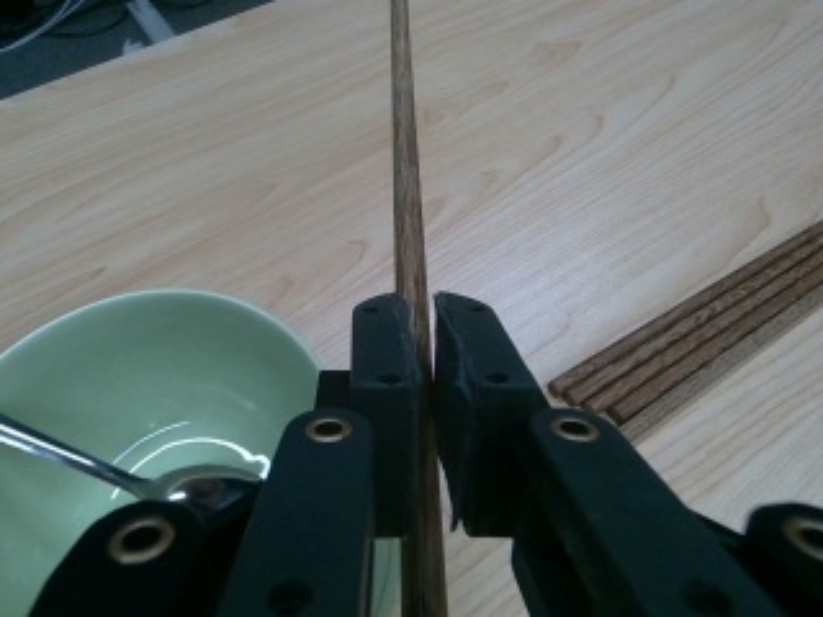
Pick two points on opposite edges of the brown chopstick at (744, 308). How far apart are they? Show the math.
Actual span: about 3.3 cm
Edges: (726, 278), (764, 342)
Span in pixels = sqrt((764 - 726)^2 + (342 - 278)^2) = 74 px
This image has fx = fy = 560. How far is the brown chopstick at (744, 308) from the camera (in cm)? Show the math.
Depth = focal length * actual span / span in pixels = 560 * 3.3 / 74 = 25.0 cm
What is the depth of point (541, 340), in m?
0.244
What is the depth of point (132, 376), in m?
0.194
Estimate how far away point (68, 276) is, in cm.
27.5
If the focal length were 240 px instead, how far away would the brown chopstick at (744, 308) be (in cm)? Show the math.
Depth = focal length * actual span / span in pixels = 240 * 3.3 / 74 = 10.7 cm
